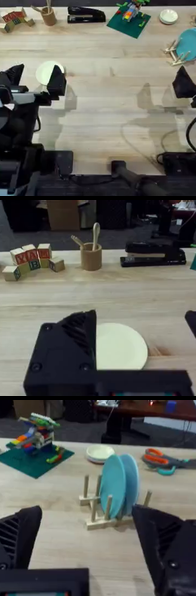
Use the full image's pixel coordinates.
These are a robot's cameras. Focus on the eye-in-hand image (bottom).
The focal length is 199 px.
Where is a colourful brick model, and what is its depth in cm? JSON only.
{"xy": [36, 452], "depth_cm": 55.8}
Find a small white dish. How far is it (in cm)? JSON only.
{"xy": [99, 453], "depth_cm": 56.3}
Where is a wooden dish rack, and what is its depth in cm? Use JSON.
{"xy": [101, 524], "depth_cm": 36.8}
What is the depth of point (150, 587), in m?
0.294
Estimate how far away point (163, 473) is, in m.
0.514
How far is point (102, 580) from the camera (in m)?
0.299
